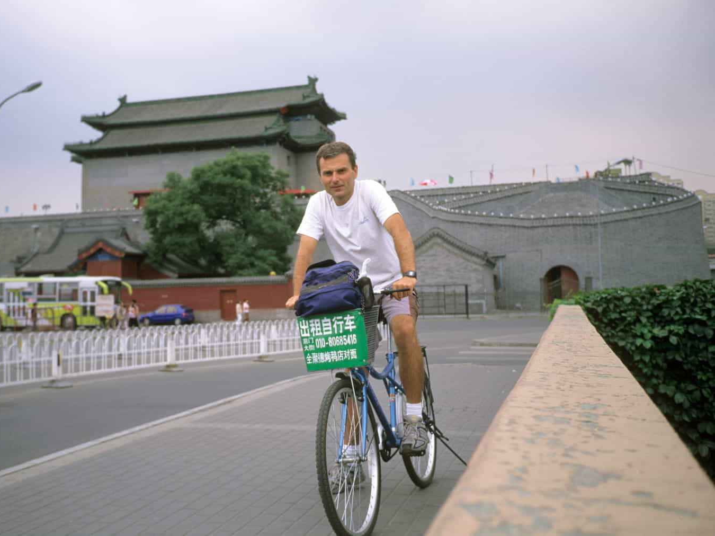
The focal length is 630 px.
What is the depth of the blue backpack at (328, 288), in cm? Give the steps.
Edges: (295, 305), (362, 304)
True size ≈ 33.7 cm
Apparent size = √((362 - 295)² + (305 - 304)²) = 67 px
Distance from the camera = focal length · true size / apparent size = 630 · 33.7 / 67 = 316.9 cm
